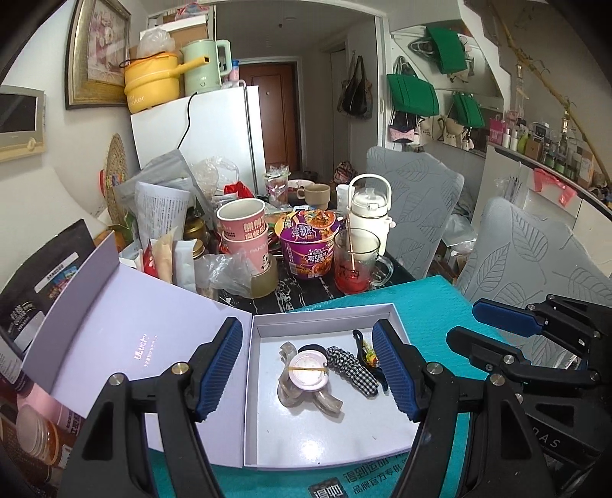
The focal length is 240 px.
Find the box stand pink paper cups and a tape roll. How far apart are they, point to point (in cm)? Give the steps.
Box stand pink paper cups: pixel (245, 234), depth ≈ 38.0 cm
Tape roll: pixel (264, 282), depth ≈ 45.2 cm
Gap across the image ≈ 8.8 cm
Depth gap = 45.2 - 38.0 = 7.2 cm
Straight-line distance = √(gap across the image² + depth gap²) = √(8.8² + 7.2²) = 11.4 cm
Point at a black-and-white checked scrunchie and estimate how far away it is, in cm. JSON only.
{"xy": [354, 367], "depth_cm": 29.0}
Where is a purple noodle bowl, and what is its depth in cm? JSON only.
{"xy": [309, 245], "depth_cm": 43.5}
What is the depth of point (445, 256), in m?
1.445
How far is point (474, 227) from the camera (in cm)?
139.8
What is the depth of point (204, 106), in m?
0.658
